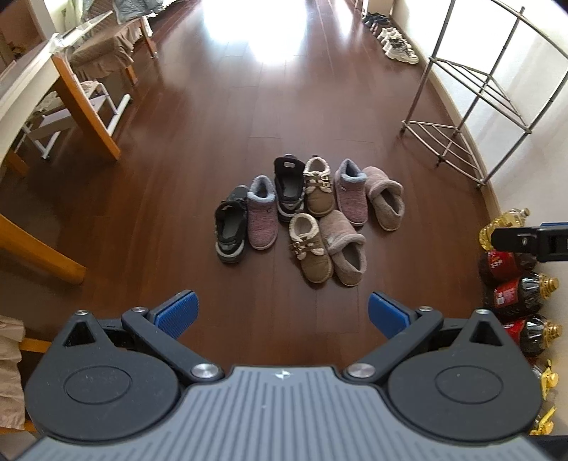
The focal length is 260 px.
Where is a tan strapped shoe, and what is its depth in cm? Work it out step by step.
Position in the image: (311, 248)
Edge pixels: (296, 214), (322, 283)
Apparent size = √((322 - 296)² + (283 - 214)²) = 74 px
Physical size ≈ 24.5 cm
Distance from the camera = focal length · physical size / apparent size = 260 · 24.5 / 74 = 86.1 cm
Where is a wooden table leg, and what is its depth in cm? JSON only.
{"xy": [89, 110], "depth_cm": 82.6}
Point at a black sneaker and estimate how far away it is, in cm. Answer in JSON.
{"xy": [231, 227], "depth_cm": 85.8}
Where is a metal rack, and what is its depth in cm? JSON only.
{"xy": [477, 93], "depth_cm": 68.9}
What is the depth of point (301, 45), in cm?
153.5
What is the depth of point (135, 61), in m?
1.54
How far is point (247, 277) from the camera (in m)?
0.89
